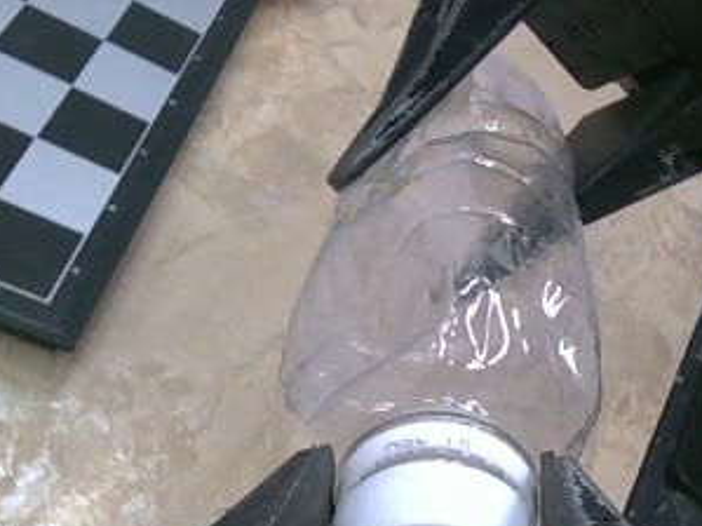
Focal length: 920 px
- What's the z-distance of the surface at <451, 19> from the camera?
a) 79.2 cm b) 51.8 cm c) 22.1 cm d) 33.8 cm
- c
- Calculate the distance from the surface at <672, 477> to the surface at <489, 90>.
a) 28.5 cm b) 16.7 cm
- a
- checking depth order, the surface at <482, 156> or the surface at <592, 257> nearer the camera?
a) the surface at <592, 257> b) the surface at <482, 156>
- b
